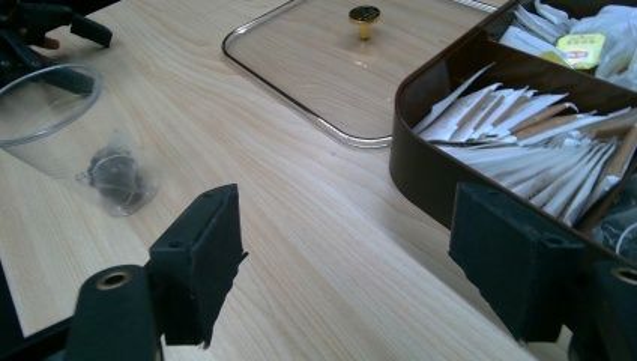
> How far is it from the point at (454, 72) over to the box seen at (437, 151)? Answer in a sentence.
The direct distance between the point at (454, 72) and the box seen at (437, 151) works out to 0.095 m.
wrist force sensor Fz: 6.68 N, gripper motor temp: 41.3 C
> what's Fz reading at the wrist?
6.68 N
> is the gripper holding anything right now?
No, the jaws are open and there's nothing between them.
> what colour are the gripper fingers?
Black
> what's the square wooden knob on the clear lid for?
The knob is round and gold-coloured metal, probably for lifting the lid.
